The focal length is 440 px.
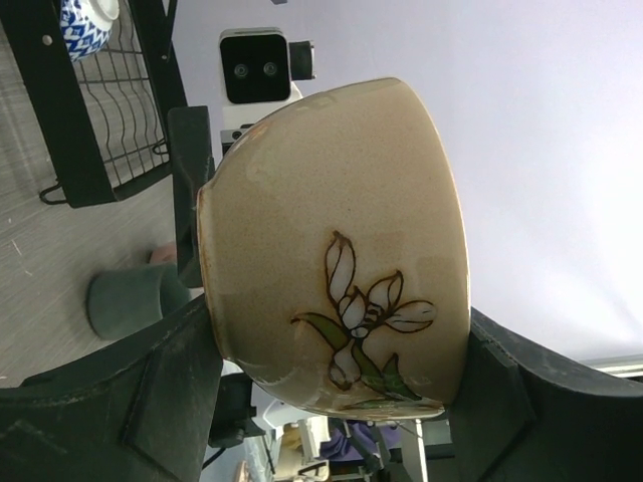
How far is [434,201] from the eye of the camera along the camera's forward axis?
0.099 metres

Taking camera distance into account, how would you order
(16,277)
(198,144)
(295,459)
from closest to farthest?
1. (198,144)
2. (16,277)
3. (295,459)

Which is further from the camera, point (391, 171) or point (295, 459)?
point (295, 459)

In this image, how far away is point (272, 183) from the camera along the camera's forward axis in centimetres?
10.2

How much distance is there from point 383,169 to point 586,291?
904 millimetres

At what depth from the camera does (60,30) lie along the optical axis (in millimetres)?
382

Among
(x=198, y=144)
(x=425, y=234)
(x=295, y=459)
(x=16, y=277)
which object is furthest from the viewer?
(x=295, y=459)

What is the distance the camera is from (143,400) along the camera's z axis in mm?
81

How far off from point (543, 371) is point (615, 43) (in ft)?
2.664

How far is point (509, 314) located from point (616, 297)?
0.210m

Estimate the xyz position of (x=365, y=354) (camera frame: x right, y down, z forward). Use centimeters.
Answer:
(1.1, 2.7, 10.4)

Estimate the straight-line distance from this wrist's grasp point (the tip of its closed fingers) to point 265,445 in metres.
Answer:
1.049

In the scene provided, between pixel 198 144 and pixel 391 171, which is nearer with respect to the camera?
pixel 391 171

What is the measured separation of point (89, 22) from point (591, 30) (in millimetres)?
707

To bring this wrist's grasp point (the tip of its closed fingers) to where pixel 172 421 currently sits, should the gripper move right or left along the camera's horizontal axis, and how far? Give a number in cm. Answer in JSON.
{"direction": "left", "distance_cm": 3.5}

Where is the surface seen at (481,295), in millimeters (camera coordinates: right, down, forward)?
(320, 109, 852)

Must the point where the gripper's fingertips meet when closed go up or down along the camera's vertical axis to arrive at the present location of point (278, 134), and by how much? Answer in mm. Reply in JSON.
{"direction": "up", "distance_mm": 45}

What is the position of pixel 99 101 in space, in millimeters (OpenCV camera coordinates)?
(-280, -176, 557)

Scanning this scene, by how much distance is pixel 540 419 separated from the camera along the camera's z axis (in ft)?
0.222

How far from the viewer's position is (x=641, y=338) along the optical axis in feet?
2.851

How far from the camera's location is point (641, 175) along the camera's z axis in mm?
745

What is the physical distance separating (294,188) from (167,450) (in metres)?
0.064

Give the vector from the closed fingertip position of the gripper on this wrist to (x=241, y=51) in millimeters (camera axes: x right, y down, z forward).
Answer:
(-51, -133, 115)

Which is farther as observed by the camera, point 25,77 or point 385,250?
point 25,77

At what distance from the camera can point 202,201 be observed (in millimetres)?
111

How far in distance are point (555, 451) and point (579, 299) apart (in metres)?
0.920

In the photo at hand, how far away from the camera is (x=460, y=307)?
0.101 meters
